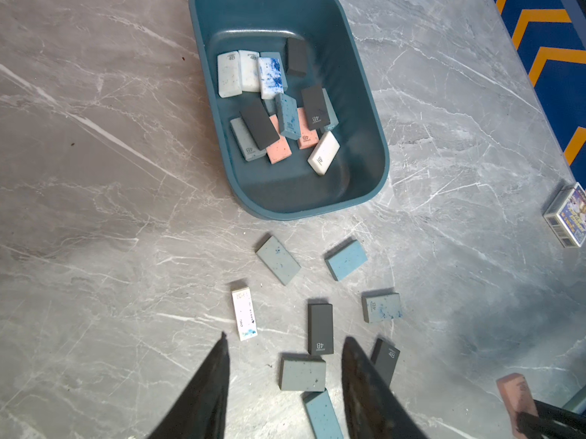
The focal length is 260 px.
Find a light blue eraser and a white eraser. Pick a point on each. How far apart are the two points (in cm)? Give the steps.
Light blue eraser: at (350, 258), depth ≈ 28.4 cm
White eraser: at (325, 150), depth ≈ 29.2 cm
Gap across the image ≈ 11.7 cm
Depth gap = 29.2 - 28.4 = 0.8 cm
Total distance = √(gap across the image² + depth gap²) = √(11.7² + 0.8²) = 11.7 cm
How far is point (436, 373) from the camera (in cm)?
29.6
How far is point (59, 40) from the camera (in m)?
0.253
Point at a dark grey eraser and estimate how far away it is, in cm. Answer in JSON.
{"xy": [320, 310], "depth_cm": 26.3}
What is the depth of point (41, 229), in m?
0.218
